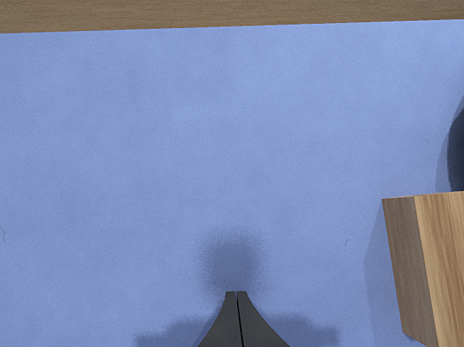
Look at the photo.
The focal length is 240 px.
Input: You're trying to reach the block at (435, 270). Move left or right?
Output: Right.
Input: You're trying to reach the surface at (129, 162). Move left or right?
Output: Left.
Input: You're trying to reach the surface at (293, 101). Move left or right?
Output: Right.
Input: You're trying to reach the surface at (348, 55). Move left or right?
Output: Right.
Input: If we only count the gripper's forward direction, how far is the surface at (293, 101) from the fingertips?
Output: About 3.1 cm.
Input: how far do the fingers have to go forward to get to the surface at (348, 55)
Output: About 4.1 cm.
